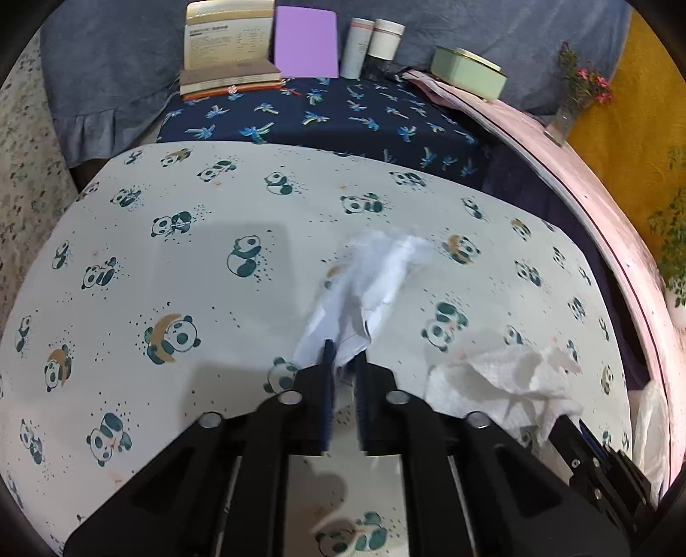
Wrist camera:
Prompt: Could you estimate how far the green tin at <464, 71> is from the camera?
A: 47.3 cm B: 13.9 cm C: 87.3 cm D: 25.7 cm
Response: A

Prompt: How far do you reckon the green tin at <464, 71> is from the panda-print tablecloth at <171, 257>?
A: 145.7 cm B: 75.3 cm
Response: B

Prompt: ok so the spot at <317, 224> and the panda-print tablecloth at <171, 257>, which one is further away from the camera in this shot
A: the spot at <317, 224> B: the panda-print tablecloth at <171, 257>
Response: A

